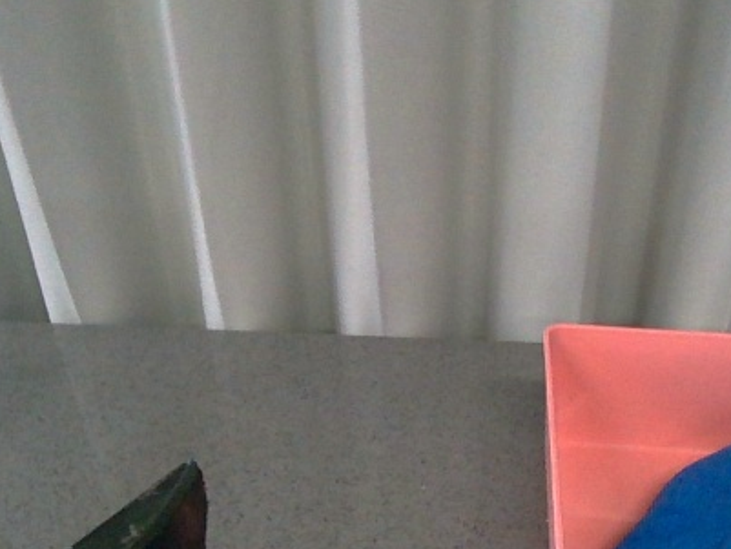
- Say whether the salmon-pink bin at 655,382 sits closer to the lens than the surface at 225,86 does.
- yep
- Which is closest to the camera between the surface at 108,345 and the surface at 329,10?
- the surface at 329,10
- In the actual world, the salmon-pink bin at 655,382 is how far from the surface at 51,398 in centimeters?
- approx. 51.7 centimeters
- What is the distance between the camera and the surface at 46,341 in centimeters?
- approx. 76.0 centimeters
